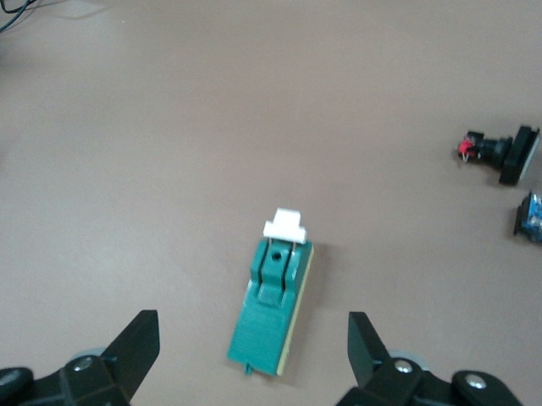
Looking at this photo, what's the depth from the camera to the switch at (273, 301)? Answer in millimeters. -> 284 mm
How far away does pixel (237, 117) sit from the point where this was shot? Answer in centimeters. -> 44.3 cm
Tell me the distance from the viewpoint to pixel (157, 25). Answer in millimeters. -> 591 mm
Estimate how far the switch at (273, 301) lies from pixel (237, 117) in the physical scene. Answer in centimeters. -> 26.2 cm
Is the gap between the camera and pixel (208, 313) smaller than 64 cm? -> yes
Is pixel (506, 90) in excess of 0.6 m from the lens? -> no
